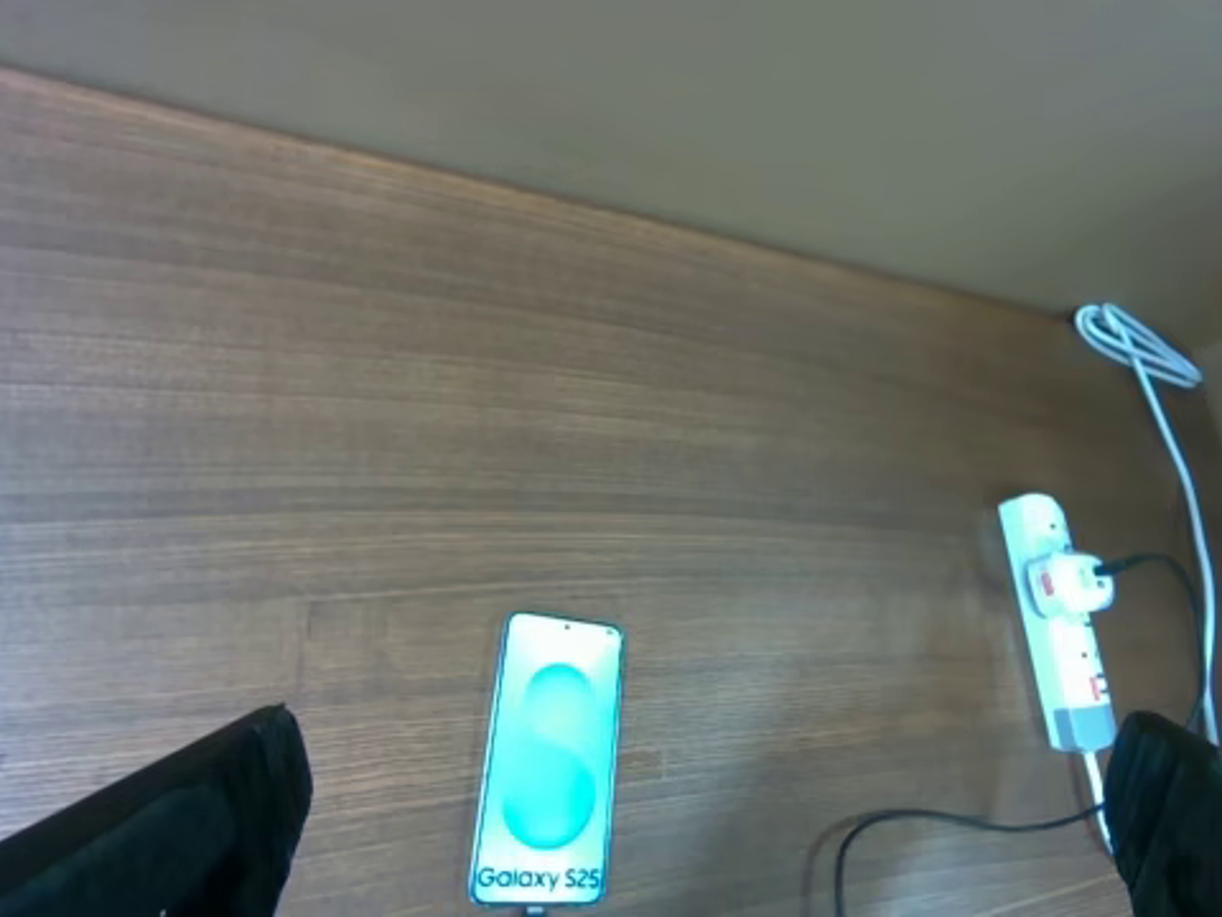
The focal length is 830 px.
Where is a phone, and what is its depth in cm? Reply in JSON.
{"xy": [540, 862], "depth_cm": 41.6}
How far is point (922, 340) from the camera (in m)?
0.725
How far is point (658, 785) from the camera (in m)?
0.467
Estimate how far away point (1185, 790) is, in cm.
8.1
